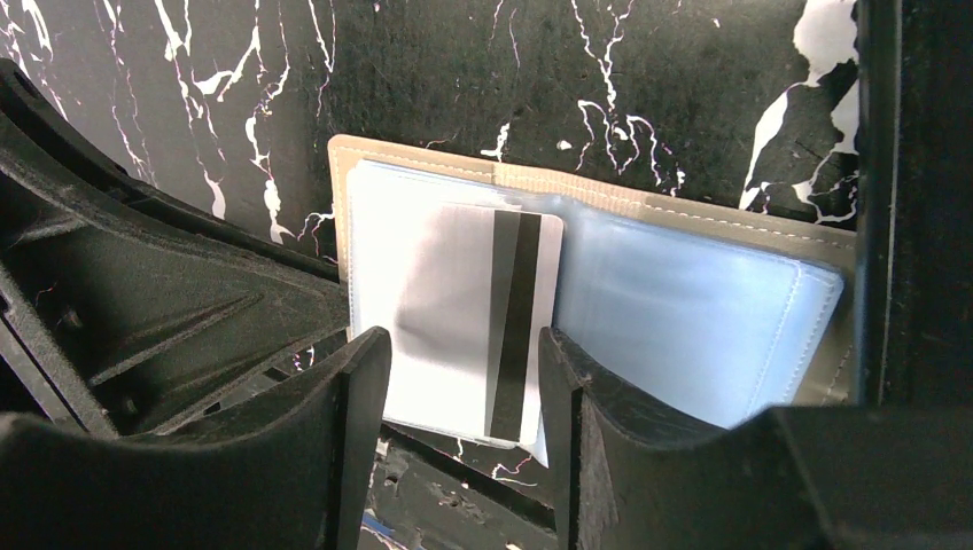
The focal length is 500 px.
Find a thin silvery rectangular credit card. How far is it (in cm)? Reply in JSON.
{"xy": [451, 260], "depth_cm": 15.5}
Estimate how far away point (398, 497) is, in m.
0.243
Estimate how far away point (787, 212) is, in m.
0.118
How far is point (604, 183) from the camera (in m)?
0.133
